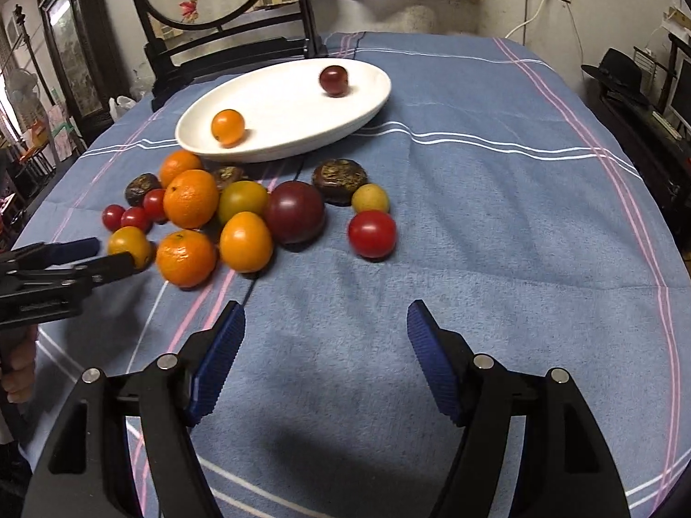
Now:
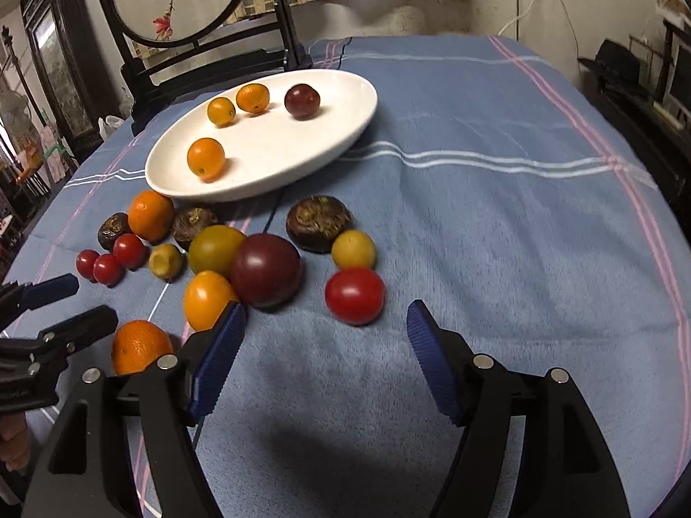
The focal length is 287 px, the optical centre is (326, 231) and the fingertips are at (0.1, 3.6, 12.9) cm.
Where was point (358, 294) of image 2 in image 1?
[376, 230]
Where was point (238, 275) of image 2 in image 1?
[271, 216]
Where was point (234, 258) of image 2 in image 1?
[266, 202]
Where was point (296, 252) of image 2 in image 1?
[321, 200]
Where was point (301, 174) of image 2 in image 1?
[325, 141]
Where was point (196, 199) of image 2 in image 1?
[227, 159]
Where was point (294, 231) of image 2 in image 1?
[320, 184]
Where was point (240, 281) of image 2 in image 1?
[273, 220]
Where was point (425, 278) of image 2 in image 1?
[429, 227]
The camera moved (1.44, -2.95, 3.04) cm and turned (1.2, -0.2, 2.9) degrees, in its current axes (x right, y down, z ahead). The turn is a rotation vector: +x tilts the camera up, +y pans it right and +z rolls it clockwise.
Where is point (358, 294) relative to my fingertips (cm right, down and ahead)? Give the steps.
Match in image 1: (376, 230)
Lens distortion: small
With the camera's turn undone = (376, 230) rotated by (-1.2, 0.2, -2.9) degrees = (377, 233)
Shift in y = 233 - 294 = -61 px
Pixels from centre = 233 - 231 = 2 px
Depth = (focal length × move down - pixels from centre × move ahead) / shift = (287 × (-2.95) - 2 × 3.04) / (-61) = (-846.65 - 6.08) / (-61) = -852.73 / (-61) = 14.0 cm
Right of the camera = (x - centre x) × depth / focal length = (358 - 326) × 14.0 / 287 = 1.6 cm
Down from the camera = (y - centre y) × depth / focal length = (294 - 231) × 14.0 / 287 = 3.1 cm
Offset = (right, down, depth) - fingertips = (1.6, 3.1, 14.0) - (0.1, 3.6, 12.9) = (1.5, -0.5, 1.1) cm
Between the fingers? maybe
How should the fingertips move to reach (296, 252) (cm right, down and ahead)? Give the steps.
Match in image 1: (321, 200)
Lens distortion: small
With the camera's turn undone = (321, 200) rotated by (-1.2, 0.2, -2.9) degrees = (321, 206)
Shift in y = 206 - 252 = -46 px
Pixels from centre = 206 - 231 = -25 px
Depth = (focal length × move down - pixels from centre × move ahead) / shift = (287 × (-2.95) - (-25) × 3.04) / (-46) = (-846.65 - (-76)) / (-46) = -770.65 / (-46) = 16.8 cm
Right of the camera = (x - centre x) × depth / focal length = (296 - 326) × 16.8 / 287 = -1.8 cm
Down from the camera = (y - centre y) × depth / focal length = (252 - 231) × 16.8 / 287 = 1.2 cm
Offset = (right, down, depth) - fingertips = (-1.8, 1.2, 16.8) - (0.1, 3.6, 12.9) = (-1.9, -2.4, 3.9) cm
Between the fingers? no
